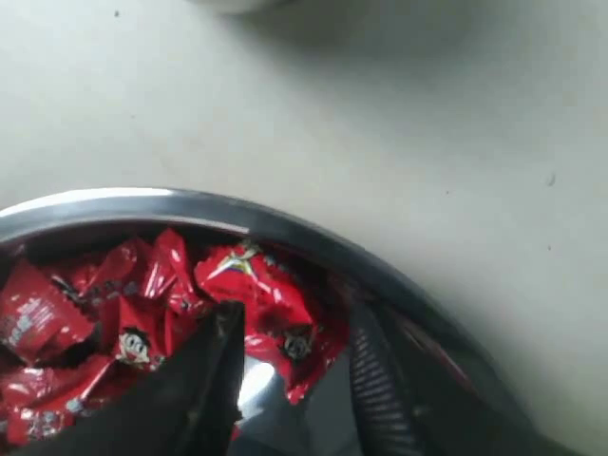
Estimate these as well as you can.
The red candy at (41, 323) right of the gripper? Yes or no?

no

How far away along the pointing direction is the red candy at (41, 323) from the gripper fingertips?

0.023m

